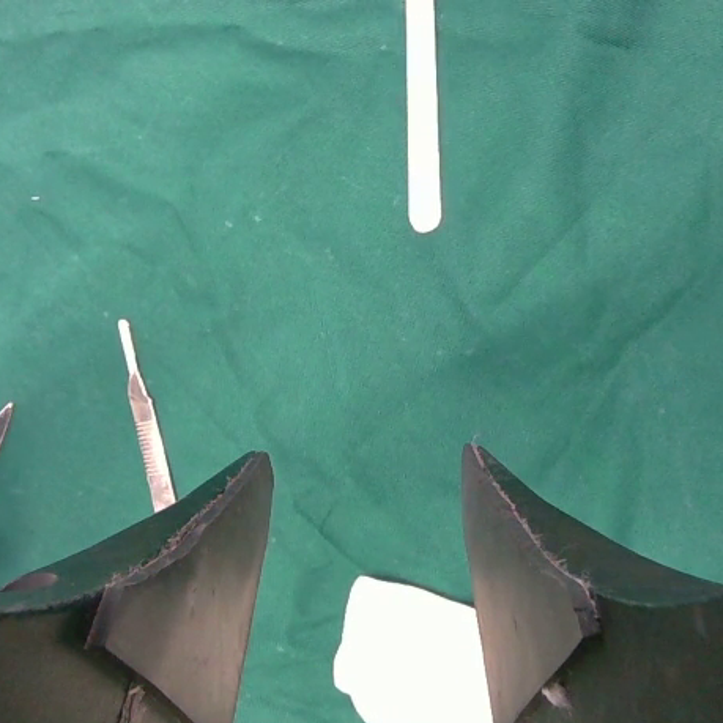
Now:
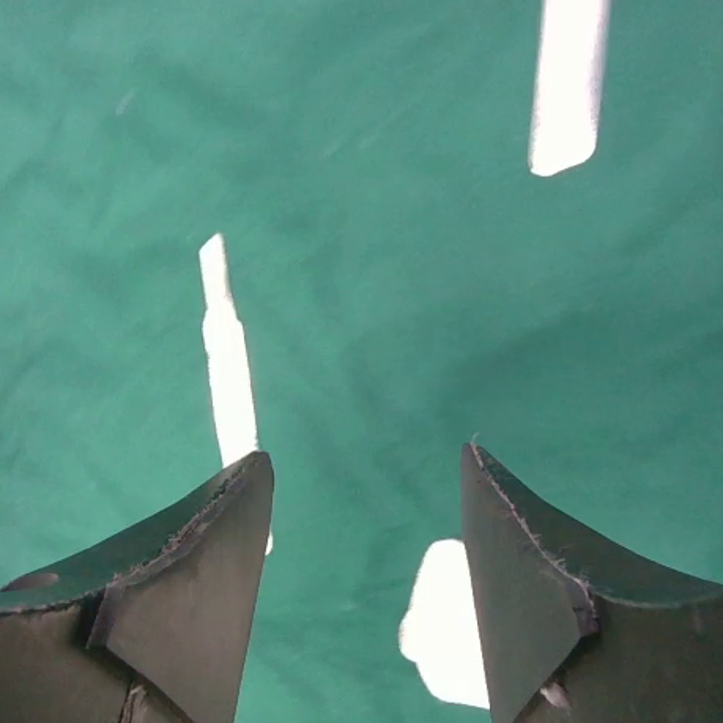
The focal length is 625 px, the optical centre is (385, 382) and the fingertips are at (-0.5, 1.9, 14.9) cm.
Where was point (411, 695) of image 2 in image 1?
out of view
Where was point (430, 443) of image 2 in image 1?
[342, 485]
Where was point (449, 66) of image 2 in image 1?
[322, 147]
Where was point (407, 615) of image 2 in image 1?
[338, 651]
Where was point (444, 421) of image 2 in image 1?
[353, 464]
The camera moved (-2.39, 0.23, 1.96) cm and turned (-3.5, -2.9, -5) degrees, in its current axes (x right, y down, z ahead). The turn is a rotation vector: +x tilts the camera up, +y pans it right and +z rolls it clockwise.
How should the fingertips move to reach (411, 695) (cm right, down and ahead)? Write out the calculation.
Same point in image 1: out of view, so can't triangulate
Depth by eye: about 24.3 cm
Right of the camera = (x - centre x) * depth / focal length = (411 - 385) * 24.3 / 625 = 1.0 cm
Down from the camera = (y - centre y) * depth / focal length = (695 - 382) * 24.3 / 625 = 12.2 cm
From the fingertips = (right, down, depth) - fingertips = (1.0, 12.2, 24.3) - (-0.5, 1.9, 14.9) = (1.5, 10.3, 9.4) cm
Between the fingers? no
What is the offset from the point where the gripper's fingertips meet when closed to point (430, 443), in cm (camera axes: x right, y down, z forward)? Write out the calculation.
Same point in image 1: (342, 485)
Lens distortion: small
Without the rotation = (342, 485) rotated by (3.5, 2.9, 5) degrees = (367, 443)
Shift in x = 367 - 430 = -63 px
Pixels from centre = 367 - 385 = -18 px
Depth = (focal length * move right - pixels from centre * move ahead) / shift = (625 * (-2.39) - (-18) * 1.96) / (-63) = (-1493.75 - (-35.28)) / (-63) = -1458.47 / (-63) = 23.2 cm
Right of the camera = (x - centre x) * depth / focal length = (430 - 385) * 23.2 / 625 = 1.7 cm
Down from the camera = (y - centre y) * depth / focal length = (443 - 382) * 23.2 / 625 = 2.3 cm
From the fingertips = (right, down, depth) - fingertips = (1.7, 2.3, 23.2) - (-0.5, 1.9, 14.9) = (2.2, 0.4, 8.3) cm
Between the fingers? no
